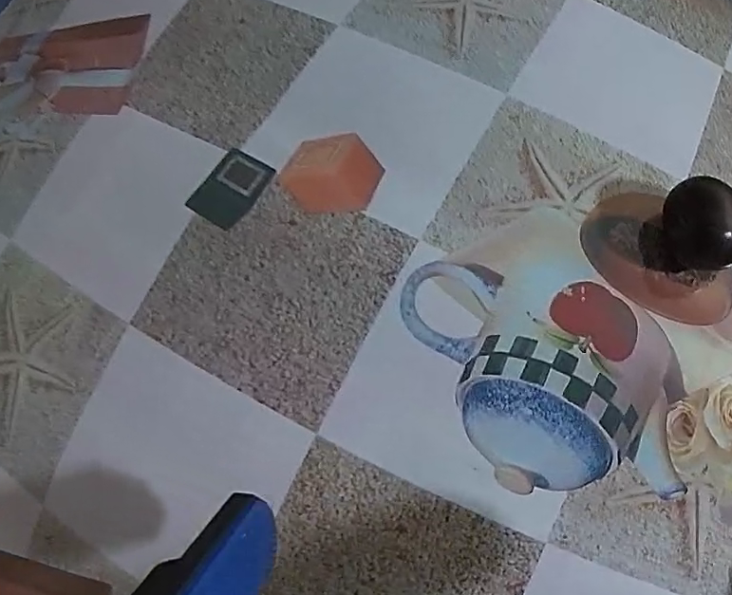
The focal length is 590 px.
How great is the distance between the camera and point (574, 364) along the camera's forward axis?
0.496 ft

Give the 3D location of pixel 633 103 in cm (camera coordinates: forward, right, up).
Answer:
(17.9, 8.9, 6.9)

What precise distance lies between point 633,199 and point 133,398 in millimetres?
163

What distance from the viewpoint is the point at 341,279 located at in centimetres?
16.5

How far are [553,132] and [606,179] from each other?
0.02 m

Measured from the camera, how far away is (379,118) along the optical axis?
183 mm

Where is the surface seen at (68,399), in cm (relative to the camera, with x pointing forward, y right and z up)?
(16.0, -9.3, -2.9)

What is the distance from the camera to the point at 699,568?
0.13 m

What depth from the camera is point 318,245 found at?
169 mm

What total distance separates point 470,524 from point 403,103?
0.13 metres

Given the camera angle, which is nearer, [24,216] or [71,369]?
[71,369]

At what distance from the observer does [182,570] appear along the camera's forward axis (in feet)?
0.29

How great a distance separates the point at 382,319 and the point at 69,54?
0.18 meters

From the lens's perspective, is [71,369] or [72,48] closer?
[71,369]

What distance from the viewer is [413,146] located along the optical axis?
17.8 centimetres

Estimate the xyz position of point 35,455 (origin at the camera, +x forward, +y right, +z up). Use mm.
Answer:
(155, -105, -45)

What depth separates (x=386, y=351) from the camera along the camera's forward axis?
15.8 centimetres

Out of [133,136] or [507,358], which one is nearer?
[507,358]

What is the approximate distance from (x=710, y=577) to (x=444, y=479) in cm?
8.1

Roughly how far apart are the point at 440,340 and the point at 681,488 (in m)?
0.08

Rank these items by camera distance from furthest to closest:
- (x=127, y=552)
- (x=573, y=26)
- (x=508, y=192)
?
(x=573, y=26), (x=508, y=192), (x=127, y=552)

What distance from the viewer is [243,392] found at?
6.18 inches

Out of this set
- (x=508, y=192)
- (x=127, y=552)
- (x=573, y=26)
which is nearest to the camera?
(x=127, y=552)
